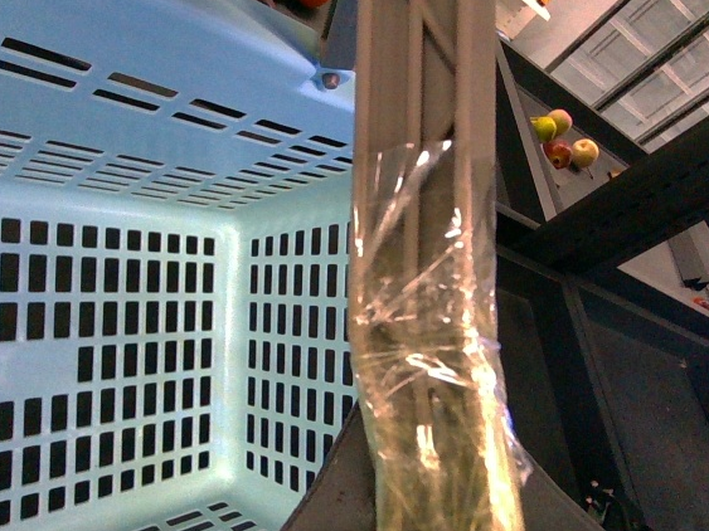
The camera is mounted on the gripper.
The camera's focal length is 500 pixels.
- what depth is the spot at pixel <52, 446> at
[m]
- 0.28 m.
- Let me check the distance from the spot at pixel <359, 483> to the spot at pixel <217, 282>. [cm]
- 31 cm.
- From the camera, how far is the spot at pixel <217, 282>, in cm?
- 36 cm.
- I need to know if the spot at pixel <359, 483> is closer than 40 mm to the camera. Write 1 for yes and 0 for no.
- 0
